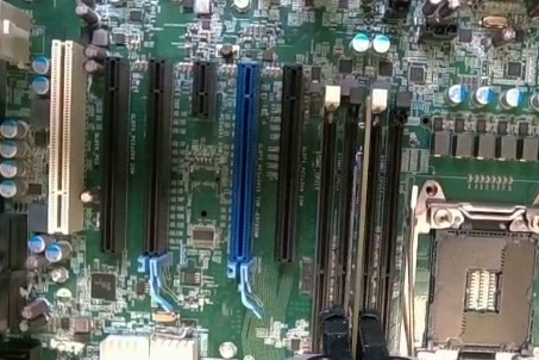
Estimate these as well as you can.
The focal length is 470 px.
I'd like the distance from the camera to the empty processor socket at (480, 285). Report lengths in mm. 224
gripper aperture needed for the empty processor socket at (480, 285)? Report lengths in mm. 47
